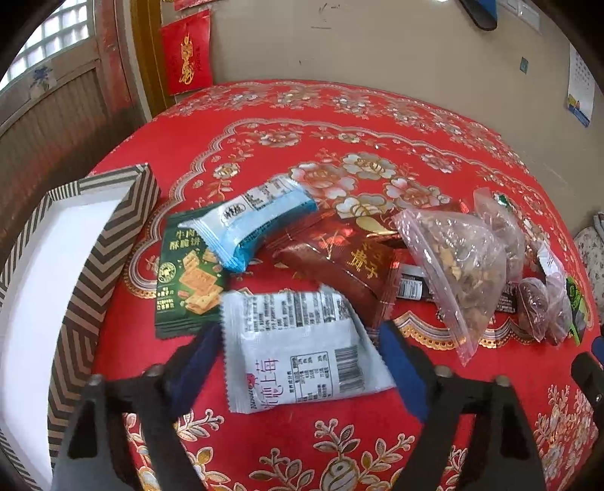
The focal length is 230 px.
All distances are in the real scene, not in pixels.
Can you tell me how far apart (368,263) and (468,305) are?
6.4 cm

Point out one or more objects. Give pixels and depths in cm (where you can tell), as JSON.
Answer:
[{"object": "dark red packet", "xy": [339, 260], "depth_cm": 11.0}, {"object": "chevron-striped box", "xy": [94, 257]}, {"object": "barcode", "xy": [349, 369], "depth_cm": 9.5}, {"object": "green cracker packet", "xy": [188, 279], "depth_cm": 12.7}, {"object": "blue-and-white packet", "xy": [256, 223], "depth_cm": 12.9}, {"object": "red flowered tablecloth", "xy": [302, 124], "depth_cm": 27.0}]

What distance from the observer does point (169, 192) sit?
0.625 ft

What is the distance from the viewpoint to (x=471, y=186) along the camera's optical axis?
212mm

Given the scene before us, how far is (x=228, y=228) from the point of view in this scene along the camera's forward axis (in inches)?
5.03

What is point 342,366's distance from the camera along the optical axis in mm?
95

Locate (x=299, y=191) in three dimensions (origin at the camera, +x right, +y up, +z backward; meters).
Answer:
(0.001, 0.047, -0.153)

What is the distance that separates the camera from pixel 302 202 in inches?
5.79

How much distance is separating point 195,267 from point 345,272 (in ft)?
0.288

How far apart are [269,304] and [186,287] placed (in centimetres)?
5.5

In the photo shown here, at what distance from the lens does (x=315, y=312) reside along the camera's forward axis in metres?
0.106

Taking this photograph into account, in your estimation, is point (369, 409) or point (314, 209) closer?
point (369, 409)

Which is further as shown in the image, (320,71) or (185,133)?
(320,71)

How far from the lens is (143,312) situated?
0.406 feet

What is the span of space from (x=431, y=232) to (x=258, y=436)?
13.9cm

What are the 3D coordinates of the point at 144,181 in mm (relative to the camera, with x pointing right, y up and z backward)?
(-128, 65, -154)

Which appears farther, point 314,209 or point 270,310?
point 314,209

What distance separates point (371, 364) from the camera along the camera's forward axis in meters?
0.099
